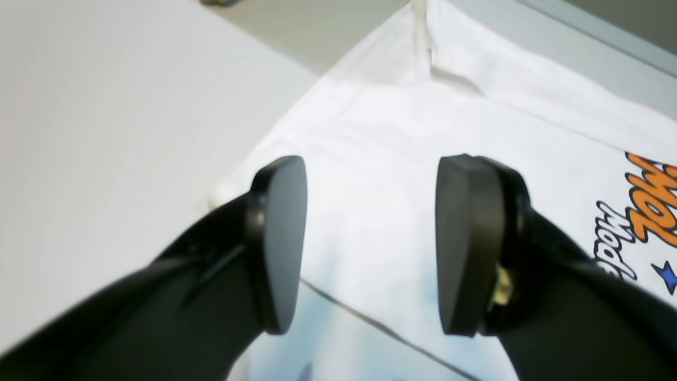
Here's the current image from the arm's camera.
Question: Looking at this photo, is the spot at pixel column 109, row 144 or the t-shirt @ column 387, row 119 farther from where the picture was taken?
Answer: t-shirt @ column 387, row 119

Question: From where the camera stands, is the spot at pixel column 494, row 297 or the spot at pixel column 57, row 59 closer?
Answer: spot at pixel column 494, row 297

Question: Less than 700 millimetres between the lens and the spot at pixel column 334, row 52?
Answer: yep

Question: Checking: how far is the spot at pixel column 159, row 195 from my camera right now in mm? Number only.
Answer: 212

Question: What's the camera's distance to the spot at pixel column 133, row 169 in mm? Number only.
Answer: 217

